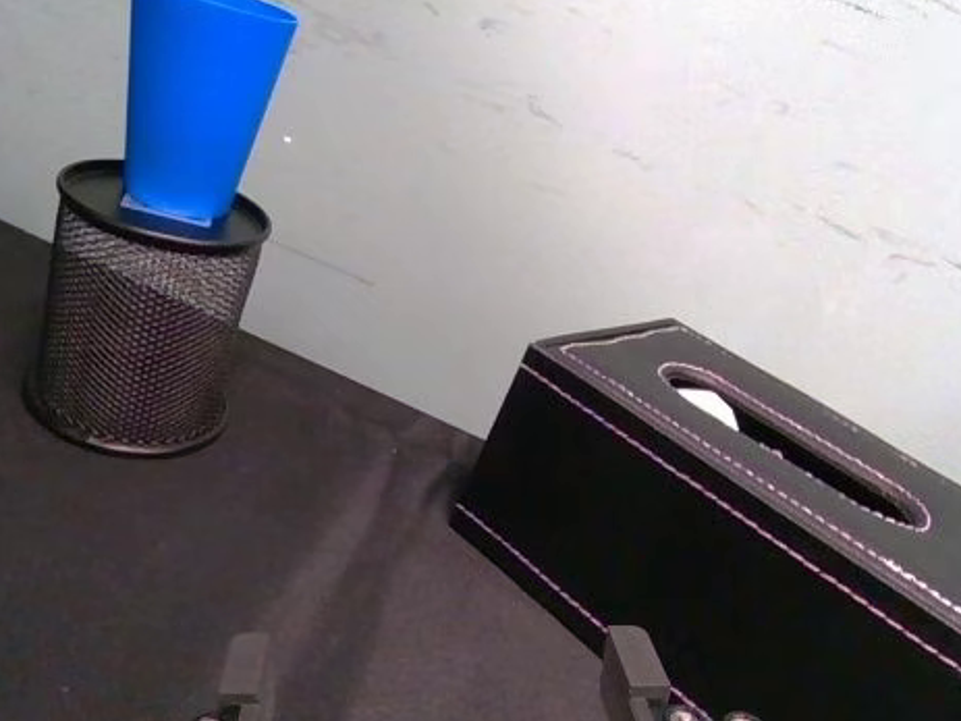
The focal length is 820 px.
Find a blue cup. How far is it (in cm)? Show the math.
Pixel: (206, 40)
Endpoints: (130, 81), (261, 121)
Size in pixels = √((261 − 130)² + (121 − 81)²) = 137 px
True size ≈ 5.0 cm
Distance = focal length × true size ÷ size in pixels = 820 × 5.0 ÷ 137 = 29.9 cm
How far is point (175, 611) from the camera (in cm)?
27.5
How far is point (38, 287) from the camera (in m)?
0.434
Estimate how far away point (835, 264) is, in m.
0.580
